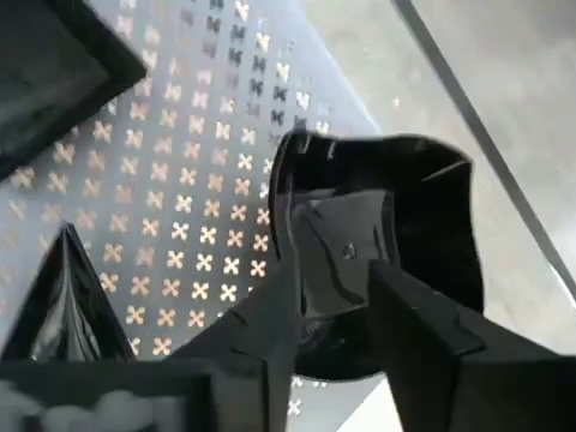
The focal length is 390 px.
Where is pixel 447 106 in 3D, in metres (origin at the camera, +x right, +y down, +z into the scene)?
(0.587, -0.405, 1.414)

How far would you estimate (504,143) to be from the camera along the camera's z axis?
1.496 m

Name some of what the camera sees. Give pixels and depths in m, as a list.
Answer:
- black wavy-rimmed dish (402, 193): 0.174 m
- dark pointed dish (67, 301): 0.115 m

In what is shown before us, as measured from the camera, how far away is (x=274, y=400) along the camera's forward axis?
68 millimetres

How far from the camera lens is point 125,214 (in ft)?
0.500

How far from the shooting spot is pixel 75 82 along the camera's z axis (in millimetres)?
141

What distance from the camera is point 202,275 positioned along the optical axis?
0.524ft

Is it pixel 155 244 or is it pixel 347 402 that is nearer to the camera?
pixel 155 244

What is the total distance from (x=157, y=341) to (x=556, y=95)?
1990 millimetres

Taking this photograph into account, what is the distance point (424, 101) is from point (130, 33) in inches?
54.25

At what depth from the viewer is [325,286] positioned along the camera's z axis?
0.157 meters

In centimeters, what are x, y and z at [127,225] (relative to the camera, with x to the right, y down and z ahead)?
(-6.1, 0.3, 15.2)

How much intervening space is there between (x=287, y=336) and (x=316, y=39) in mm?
154

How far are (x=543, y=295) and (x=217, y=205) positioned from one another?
1.702 meters

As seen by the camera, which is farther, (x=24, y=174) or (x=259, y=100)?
(x=259, y=100)

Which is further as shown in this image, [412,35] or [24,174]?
[412,35]

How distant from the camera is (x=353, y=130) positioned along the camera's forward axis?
18.9cm

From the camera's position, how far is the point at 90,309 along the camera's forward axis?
4.72 inches
